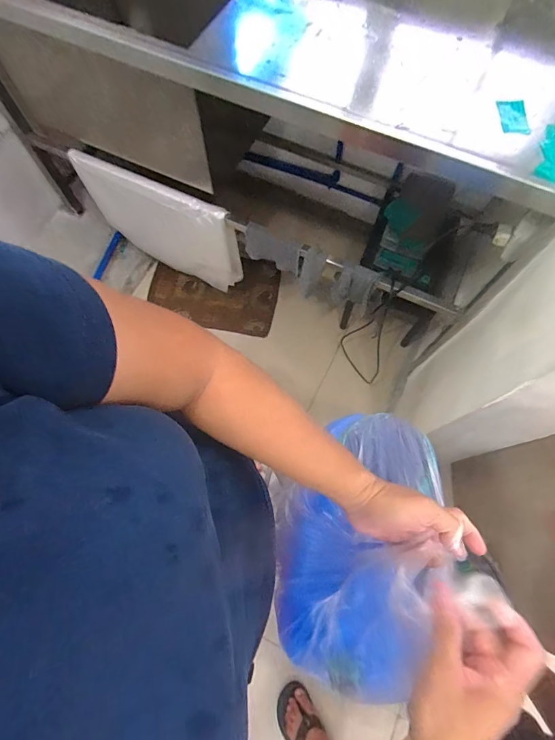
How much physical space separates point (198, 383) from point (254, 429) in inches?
2.89

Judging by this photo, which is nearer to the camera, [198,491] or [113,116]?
[198,491]

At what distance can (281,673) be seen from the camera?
1.121m

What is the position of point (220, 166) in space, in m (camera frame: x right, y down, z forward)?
(-0.175, -0.625, 1.190)

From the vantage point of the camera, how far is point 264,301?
1.521m

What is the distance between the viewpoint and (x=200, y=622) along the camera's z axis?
8.42 inches

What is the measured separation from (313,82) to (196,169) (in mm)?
422

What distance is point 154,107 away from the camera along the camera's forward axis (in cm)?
89.3

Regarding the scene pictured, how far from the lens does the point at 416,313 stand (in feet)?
4.365

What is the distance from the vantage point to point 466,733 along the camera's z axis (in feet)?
0.924

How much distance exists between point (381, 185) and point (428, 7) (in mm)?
654

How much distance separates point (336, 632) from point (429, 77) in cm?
88.4

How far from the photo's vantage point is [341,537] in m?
0.496

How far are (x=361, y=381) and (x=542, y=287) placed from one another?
2.564 ft

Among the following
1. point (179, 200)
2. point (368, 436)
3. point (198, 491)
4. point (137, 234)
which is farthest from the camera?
point (137, 234)

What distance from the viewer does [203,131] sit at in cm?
96.2

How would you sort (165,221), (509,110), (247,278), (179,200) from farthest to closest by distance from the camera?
(247,278)
(165,221)
(179,200)
(509,110)

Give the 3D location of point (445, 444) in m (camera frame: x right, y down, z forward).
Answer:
(0.394, 0.174, 0.906)

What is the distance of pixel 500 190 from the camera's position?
127.8 cm

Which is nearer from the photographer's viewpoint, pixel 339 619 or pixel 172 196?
pixel 339 619

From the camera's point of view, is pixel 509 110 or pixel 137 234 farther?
pixel 137 234

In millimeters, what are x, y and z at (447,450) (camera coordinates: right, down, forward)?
(410, 195, 934)

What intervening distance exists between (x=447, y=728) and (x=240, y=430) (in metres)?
0.273
